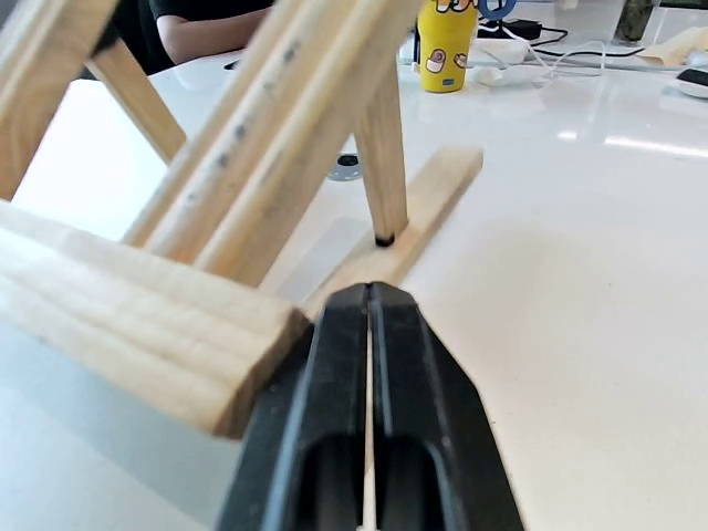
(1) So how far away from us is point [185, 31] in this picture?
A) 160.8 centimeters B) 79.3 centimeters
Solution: B
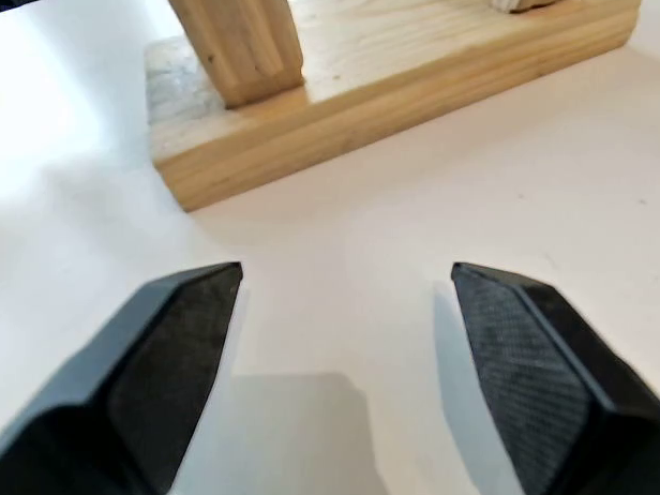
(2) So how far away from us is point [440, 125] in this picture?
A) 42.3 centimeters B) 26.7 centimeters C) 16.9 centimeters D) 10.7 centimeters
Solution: C
